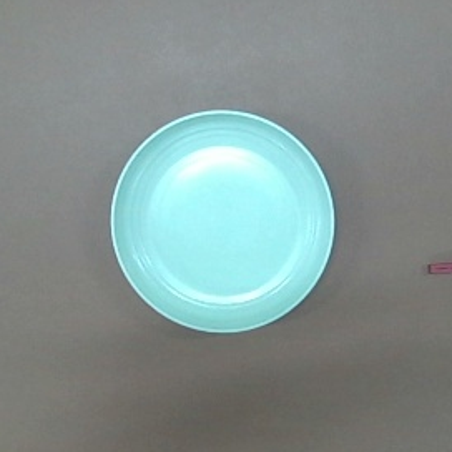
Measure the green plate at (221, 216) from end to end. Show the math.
Real span ~ 19.6 cm
Endpoints: (222, 110), (222, 331)
Span in the image = 331 - 110 = 221 px
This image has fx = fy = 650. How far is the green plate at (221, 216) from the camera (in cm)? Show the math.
Distance from the camera = focal length * real span / span in the image = 650 * 19.6 / 221 = 57.6 cm
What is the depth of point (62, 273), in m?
0.602
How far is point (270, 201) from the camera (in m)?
0.584
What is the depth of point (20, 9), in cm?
57.0
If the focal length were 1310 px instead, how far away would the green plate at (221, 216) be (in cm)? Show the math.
Distance from the camera = focal length * real span / span in the image = 1310 * 19.6 / 221 = 116.2 cm
